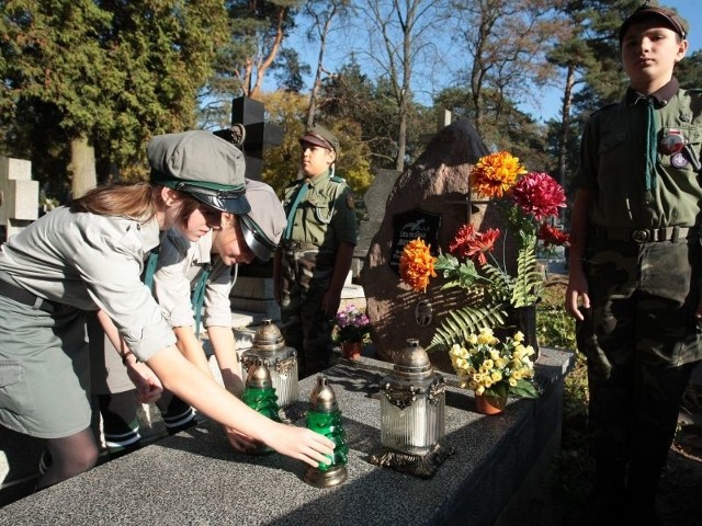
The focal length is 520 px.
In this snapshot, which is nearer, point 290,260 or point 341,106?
point 290,260

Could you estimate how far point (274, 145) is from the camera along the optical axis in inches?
271

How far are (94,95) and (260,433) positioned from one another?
14.9 m

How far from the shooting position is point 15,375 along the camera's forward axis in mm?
1711

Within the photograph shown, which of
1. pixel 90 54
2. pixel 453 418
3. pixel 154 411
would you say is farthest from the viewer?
pixel 90 54

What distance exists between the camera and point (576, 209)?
2492mm

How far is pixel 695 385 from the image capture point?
406 cm

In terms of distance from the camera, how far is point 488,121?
20453mm

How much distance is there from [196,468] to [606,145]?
2.12 meters

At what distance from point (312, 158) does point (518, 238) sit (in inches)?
71.0

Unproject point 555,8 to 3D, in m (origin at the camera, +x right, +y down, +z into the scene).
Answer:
(7.24, -9.03, 18.27)

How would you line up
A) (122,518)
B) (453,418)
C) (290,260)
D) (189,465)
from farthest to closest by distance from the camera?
(290,260), (453,418), (189,465), (122,518)

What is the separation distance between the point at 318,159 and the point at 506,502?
2.58 metres

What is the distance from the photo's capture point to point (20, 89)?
13188 millimetres

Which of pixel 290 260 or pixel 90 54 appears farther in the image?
pixel 90 54

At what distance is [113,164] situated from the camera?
643 inches

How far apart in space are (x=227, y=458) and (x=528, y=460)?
5.02ft

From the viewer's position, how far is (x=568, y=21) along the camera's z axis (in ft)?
63.0

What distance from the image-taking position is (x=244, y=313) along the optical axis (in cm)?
613

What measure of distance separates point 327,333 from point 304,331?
17cm

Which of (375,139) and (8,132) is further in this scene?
(375,139)

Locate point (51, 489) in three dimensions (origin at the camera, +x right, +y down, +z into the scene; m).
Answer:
(-0.91, 0.69, 1.57)

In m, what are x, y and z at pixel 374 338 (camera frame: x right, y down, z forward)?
(0.15, 0.48, 3.26)
